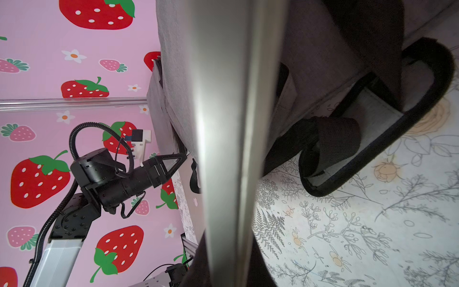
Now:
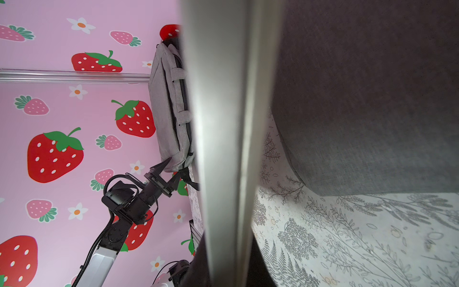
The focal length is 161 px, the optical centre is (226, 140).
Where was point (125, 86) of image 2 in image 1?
[112, 109]
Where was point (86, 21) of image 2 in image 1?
[78, 52]
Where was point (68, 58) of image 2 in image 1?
[58, 86]
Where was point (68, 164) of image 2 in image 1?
[54, 187]
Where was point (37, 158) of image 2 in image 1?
[21, 184]
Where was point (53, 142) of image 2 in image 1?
[39, 166]
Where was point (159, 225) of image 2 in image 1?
[149, 242]
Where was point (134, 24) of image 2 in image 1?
[121, 53]
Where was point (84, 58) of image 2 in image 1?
[74, 85]
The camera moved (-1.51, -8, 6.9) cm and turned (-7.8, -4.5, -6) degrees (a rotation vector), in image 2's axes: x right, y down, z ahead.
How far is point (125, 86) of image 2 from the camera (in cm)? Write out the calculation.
In image 1: (112, 109)
Lens distortion: small
Without the rotation = (112, 109) rotated by (7.8, 4.5, 6) degrees = (131, 77)
Parallax in y = 77 - 86 = -9 px, too small to triangulate
Depth ≈ 78.8 cm
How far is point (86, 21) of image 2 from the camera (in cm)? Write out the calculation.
In image 1: (78, 52)
Lens distortion: small, but non-square pixels can throw off triangulation
Depth ≈ 48.0 cm
